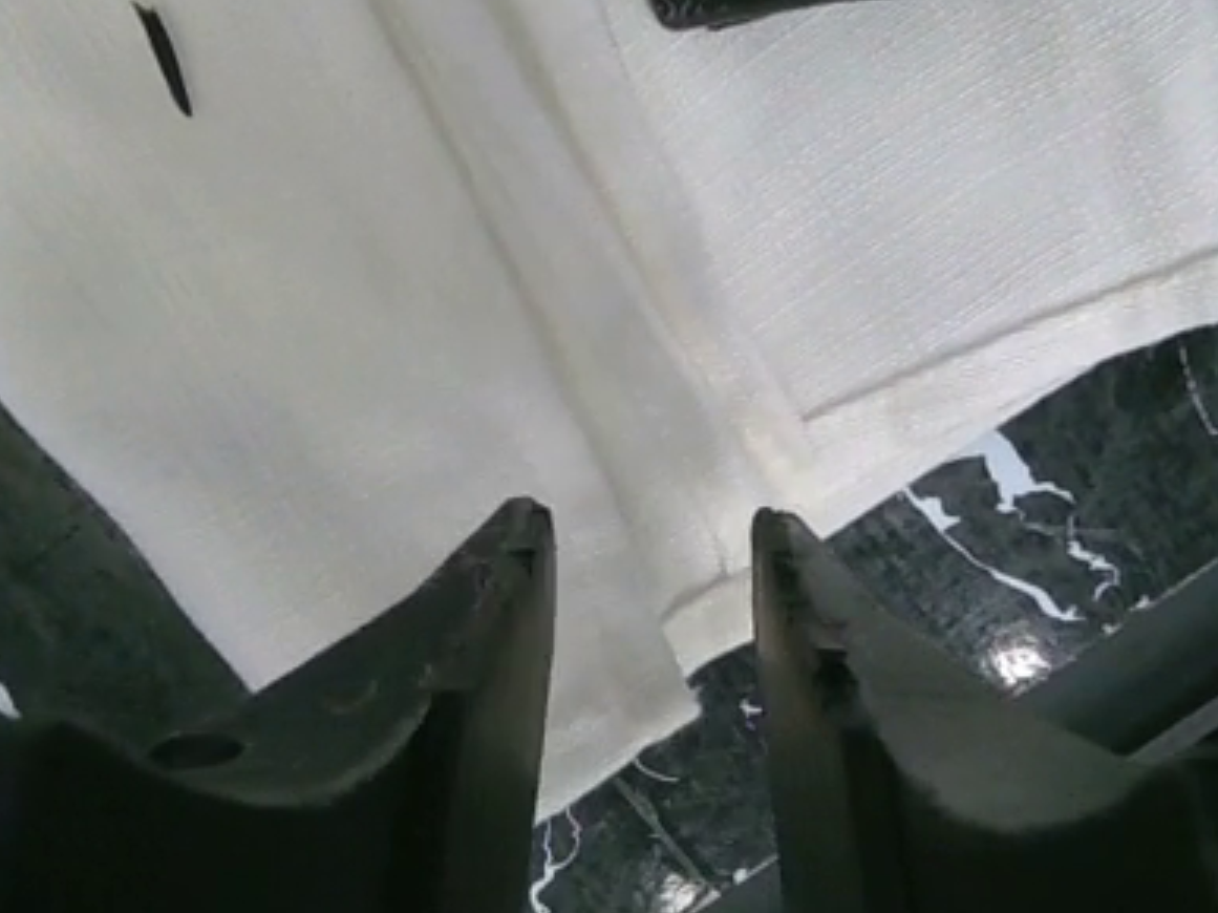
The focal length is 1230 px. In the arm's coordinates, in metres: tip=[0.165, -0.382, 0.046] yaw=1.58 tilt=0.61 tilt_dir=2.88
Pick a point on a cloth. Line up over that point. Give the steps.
Cloth: pixel (470, 240)
Going straight down, the gripper lands at: (625, 458)
Offset right in the picture ~ -0.021 m
Offset up in the picture ~ 0.032 m
Picture right, in the arm's axes = (cos(yaw), sin(yaw)) = (cos(1.58), sin(1.58)) = (-0.009, 1.000)
Picture up, in the arm's axes = (-sin(yaw), cos(yaw)) = (-1.000, -0.009)
Move = offset right * picture right + offset up * picture up = -0.021 * (-0.009, 1.000) + 0.032 * (-1.000, -0.009) = (-0.032, -0.021) m
New position = tip + move = (0.165, -0.382) + (-0.032, -0.021) = (0.133, -0.403) m
Distance to move = sqrt((-0.032)**2 + (-0.021)**2) = 0.038 m
Lined up before the move (within 0.02 m)? 0.038 >= 0.02, so no
